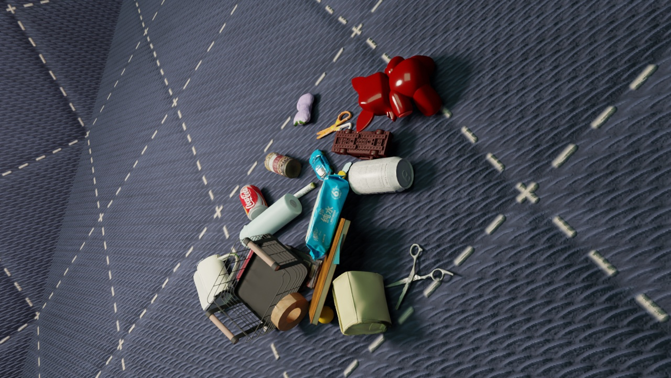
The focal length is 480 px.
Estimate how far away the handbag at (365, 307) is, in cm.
100.0
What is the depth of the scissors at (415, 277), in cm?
98.4
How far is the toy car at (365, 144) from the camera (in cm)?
115.3
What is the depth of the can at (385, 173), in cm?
108.4
